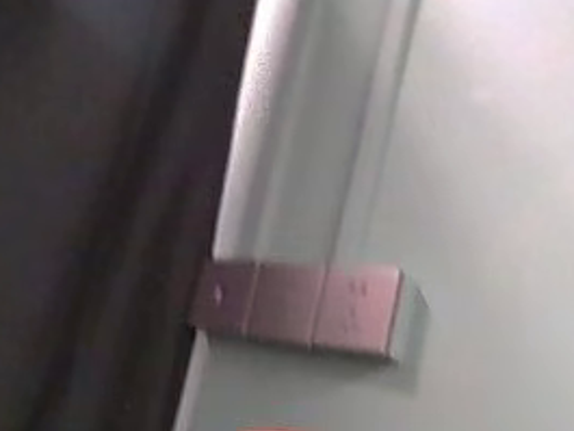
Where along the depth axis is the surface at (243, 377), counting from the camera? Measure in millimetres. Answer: 974 mm
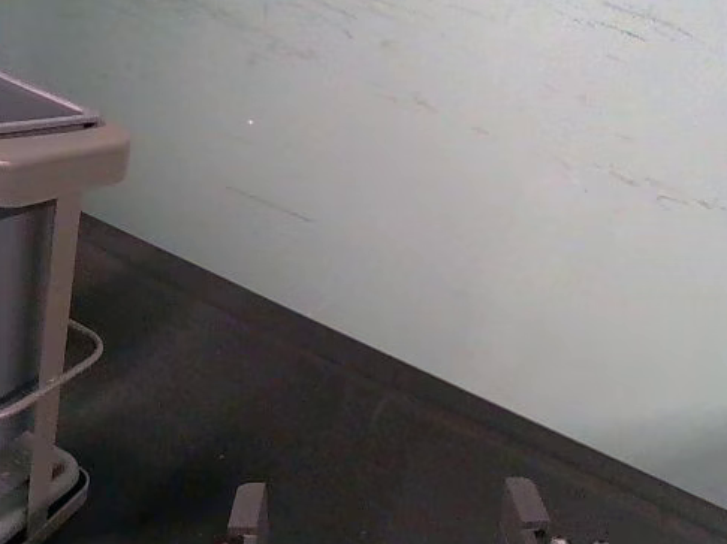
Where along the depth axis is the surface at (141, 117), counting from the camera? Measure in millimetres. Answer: 761 mm
